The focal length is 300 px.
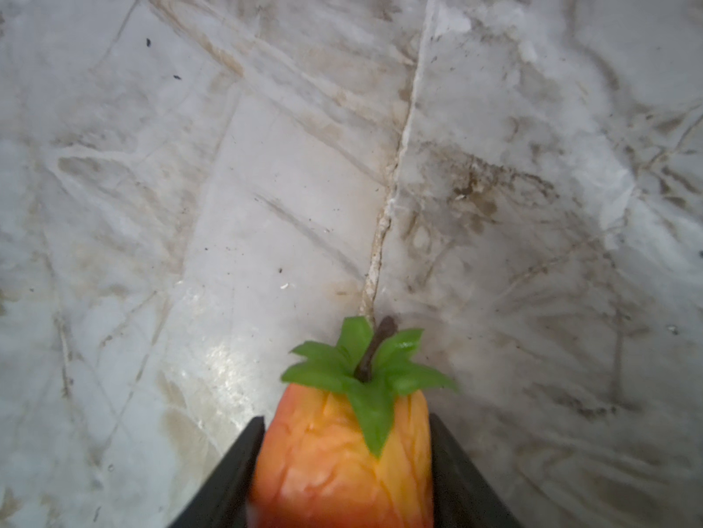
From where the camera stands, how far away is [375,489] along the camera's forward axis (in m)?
0.065

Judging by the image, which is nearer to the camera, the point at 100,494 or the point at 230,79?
the point at 100,494

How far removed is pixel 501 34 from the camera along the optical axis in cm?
14.0

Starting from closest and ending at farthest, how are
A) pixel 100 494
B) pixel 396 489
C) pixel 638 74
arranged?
pixel 396 489
pixel 100 494
pixel 638 74

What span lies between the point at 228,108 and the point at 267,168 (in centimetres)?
3.5

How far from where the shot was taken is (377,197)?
12.8 centimetres

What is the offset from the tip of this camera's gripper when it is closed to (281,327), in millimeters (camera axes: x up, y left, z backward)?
(25, 25, -25)

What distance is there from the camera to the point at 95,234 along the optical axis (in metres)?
0.128

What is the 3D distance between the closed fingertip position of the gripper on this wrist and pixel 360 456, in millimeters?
30

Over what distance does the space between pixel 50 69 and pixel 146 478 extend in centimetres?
18.6

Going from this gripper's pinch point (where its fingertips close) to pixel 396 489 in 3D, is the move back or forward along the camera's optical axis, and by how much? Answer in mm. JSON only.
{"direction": "back", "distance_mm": 28}

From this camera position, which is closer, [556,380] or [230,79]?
[556,380]

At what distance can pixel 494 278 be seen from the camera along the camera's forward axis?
12.2 centimetres

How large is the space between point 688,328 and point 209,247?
0.633 ft

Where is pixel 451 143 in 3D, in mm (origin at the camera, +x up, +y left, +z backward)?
(50, -44, -132)

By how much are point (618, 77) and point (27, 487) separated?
0.294m

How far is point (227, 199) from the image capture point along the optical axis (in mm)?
130

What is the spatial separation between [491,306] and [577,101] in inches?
3.78

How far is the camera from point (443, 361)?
117 millimetres

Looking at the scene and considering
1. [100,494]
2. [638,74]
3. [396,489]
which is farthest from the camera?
[638,74]

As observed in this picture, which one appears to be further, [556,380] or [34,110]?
[34,110]

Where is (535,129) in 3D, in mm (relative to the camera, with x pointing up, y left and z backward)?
(56, -81, -132)

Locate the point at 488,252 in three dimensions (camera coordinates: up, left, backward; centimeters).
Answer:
(0.5, -5.6, -12.3)

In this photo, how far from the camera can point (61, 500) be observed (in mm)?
111

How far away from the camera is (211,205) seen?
0.129 m

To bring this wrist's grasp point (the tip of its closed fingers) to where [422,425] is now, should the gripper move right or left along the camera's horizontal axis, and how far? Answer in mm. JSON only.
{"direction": "right", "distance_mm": 22}

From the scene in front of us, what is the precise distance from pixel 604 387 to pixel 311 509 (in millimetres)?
115
